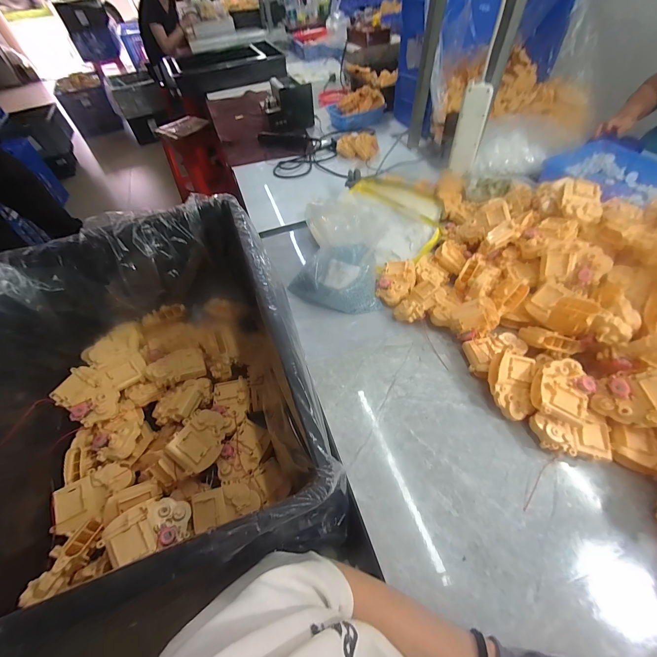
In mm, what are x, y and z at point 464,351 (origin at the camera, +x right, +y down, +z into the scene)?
(242, 42, 530)

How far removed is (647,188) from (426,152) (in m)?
0.60

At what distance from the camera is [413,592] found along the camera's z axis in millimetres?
365

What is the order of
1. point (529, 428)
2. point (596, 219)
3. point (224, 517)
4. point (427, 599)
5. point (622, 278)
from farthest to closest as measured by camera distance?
point (596, 219) → point (622, 278) → point (529, 428) → point (224, 517) → point (427, 599)

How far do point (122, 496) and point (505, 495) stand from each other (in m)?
0.54

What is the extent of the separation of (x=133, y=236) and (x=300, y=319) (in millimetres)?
326

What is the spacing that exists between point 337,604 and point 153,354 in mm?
494

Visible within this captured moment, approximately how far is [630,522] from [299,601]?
0.44m

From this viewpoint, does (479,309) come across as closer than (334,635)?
No

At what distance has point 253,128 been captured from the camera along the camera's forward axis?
3.833 ft

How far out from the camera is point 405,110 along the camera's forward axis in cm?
114.9

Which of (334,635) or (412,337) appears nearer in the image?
(334,635)

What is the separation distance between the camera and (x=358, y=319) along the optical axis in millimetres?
598

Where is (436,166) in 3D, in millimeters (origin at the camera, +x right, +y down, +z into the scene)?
(365, -547, 1006)

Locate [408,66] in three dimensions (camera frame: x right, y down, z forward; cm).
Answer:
(28.2, -92.6, 105.5)

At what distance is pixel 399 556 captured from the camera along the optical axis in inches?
15.14

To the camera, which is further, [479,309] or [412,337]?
[412,337]

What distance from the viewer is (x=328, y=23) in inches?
69.81

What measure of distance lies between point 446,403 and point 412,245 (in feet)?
1.19

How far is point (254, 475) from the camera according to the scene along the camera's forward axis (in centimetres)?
46.3

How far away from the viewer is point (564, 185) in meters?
0.59

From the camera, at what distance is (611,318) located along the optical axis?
1.380 ft

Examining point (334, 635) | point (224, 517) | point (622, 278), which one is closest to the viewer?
point (334, 635)
